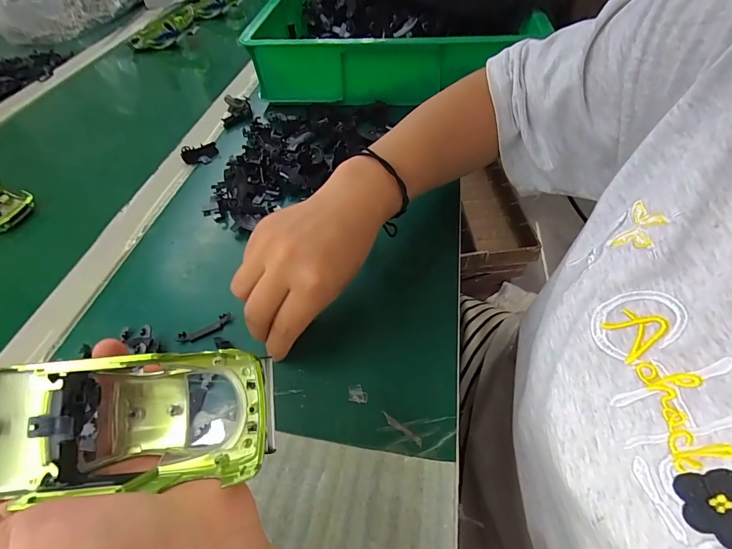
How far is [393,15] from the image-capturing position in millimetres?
577

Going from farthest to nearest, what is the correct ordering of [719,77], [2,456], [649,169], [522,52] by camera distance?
[522,52] → [649,169] → [719,77] → [2,456]

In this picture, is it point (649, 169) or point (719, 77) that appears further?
point (649, 169)

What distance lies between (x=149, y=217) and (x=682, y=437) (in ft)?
1.43

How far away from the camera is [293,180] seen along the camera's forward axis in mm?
395

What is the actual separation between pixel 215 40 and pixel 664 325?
3.027ft

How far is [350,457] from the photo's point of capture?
23.0cm

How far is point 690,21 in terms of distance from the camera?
20.1cm

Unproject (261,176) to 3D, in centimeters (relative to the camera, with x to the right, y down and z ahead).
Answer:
(-10.7, -10.0, 39.3)

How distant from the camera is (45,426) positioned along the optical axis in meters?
0.16

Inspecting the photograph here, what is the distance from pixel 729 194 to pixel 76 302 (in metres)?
0.43

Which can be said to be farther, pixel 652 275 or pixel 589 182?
pixel 589 182

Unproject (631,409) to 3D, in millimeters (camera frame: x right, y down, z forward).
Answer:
(132, 67, 191)

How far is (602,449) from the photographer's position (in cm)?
19.2

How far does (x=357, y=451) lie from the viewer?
0.764ft

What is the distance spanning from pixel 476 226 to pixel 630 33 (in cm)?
79.1

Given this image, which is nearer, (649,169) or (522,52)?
(649,169)

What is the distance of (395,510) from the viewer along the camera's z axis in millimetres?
211

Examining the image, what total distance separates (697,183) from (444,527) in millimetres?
211

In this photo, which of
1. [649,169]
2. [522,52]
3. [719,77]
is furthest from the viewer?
[522,52]

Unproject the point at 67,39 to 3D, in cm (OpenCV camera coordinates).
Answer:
(-58.2, -45.9, 74.8)

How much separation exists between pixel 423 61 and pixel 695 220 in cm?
36.2

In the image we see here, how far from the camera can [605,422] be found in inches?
7.74
